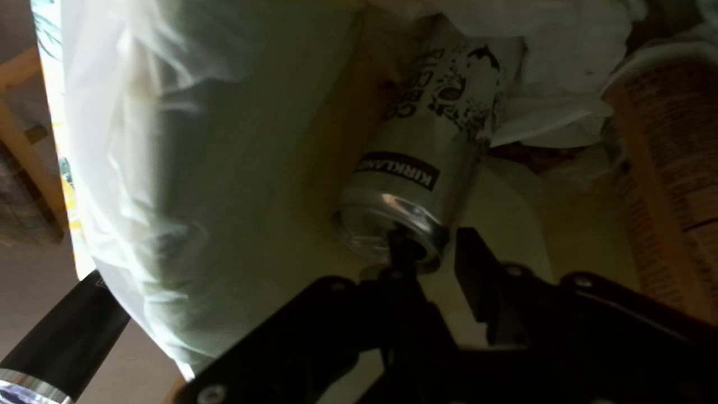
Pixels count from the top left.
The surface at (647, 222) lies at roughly 0.19m from the camera.
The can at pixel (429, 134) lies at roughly 0.17m from the camera.
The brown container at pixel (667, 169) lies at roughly 0.18m from the camera.
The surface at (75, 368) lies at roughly 0.46m from the camera.
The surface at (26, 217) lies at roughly 1.10m from the camera.
